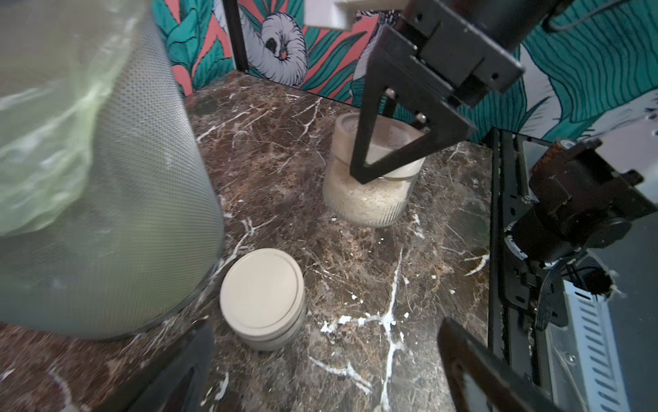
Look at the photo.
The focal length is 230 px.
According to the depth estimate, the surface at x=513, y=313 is 11.5 inches from the camera.
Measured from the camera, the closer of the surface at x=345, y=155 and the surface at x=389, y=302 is the surface at x=345, y=155.
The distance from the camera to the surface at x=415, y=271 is 12.6 inches.
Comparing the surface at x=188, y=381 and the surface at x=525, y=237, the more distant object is the surface at x=525, y=237.
